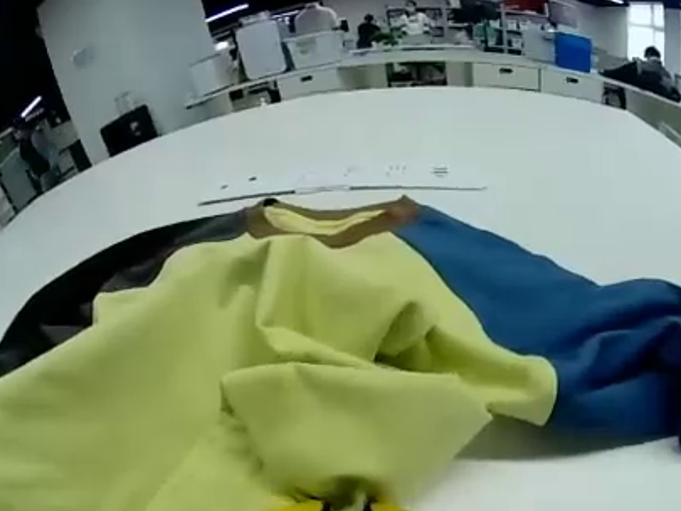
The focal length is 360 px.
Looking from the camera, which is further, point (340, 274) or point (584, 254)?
point (584, 254)

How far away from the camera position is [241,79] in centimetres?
220.3

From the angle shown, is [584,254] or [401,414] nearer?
[401,414]

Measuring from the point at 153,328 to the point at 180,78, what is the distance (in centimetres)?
296.3

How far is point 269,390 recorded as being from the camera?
10.8cm

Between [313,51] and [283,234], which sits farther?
[313,51]

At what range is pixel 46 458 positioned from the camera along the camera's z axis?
0.09 meters

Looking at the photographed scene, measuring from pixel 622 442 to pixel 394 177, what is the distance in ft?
0.93

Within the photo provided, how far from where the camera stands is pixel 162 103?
2.27m

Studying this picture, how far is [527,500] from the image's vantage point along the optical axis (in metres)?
0.09

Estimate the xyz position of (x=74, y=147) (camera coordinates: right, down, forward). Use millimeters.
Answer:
(-2447, -1207, 2565)

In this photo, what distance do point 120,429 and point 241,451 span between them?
0.182 ft

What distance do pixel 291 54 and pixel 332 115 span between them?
170.8 cm

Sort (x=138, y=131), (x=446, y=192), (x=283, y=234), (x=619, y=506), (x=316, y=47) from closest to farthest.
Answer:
(x=619, y=506), (x=283, y=234), (x=446, y=192), (x=316, y=47), (x=138, y=131)

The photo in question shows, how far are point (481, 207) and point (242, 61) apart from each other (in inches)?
90.59

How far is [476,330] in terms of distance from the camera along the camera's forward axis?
6.08 inches

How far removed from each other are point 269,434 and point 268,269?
0.07m

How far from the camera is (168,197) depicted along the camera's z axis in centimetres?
43.6

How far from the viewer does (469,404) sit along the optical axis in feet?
0.33

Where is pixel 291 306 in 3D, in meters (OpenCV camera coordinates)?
(-0.020, 0.021, 0.143)

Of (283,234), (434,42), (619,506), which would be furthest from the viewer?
(434,42)

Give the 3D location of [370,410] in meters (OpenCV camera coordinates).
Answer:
(0.009, 0.047, 0.100)

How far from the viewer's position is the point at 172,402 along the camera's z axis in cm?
12.9
